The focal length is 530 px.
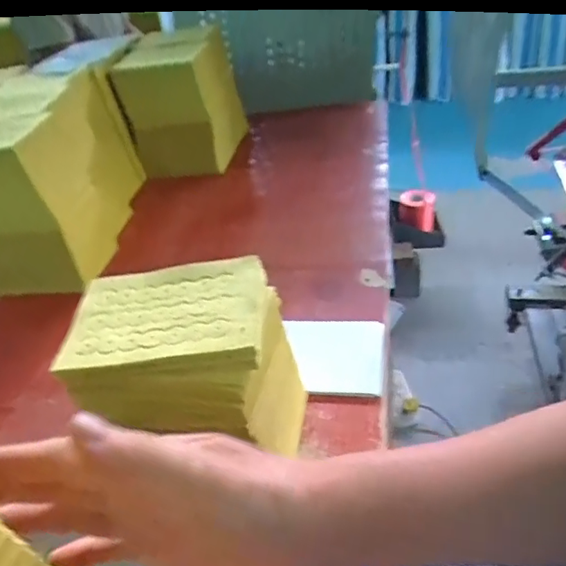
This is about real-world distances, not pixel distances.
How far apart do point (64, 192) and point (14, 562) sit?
1.962 ft

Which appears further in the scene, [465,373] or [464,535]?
[465,373]

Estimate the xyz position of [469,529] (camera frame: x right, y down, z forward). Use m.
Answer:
(0.098, 0.130, 0.278)

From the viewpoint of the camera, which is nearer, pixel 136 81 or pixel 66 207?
pixel 66 207

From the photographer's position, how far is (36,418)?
0.57m

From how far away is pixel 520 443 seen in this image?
0.965 ft

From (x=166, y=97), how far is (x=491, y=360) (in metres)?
1.32

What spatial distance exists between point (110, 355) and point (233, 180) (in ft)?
1.85

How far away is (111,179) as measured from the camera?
864 millimetres

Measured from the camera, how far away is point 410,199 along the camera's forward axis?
190.9 centimetres

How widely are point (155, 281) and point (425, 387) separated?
1.47 meters

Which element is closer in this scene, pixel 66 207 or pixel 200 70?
pixel 66 207

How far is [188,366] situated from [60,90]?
60.4 centimetres

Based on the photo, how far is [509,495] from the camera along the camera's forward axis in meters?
0.28

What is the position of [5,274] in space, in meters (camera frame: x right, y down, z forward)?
(-0.393, -0.012, 0.746)

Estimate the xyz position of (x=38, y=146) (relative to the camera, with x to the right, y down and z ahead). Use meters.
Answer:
(-0.310, -0.173, 0.669)

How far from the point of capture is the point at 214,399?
40.3 cm

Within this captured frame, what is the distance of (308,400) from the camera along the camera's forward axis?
1.806 ft

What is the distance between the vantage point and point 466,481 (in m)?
0.28

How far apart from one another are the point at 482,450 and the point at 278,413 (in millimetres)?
216

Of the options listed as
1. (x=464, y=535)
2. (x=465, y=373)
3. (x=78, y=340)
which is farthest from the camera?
(x=465, y=373)

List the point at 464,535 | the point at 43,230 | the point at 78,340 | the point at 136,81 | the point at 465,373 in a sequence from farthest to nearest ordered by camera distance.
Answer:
the point at 465,373
the point at 136,81
the point at 43,230
the point at 78,340
the point at 464,535

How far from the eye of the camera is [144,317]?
445 millimetres
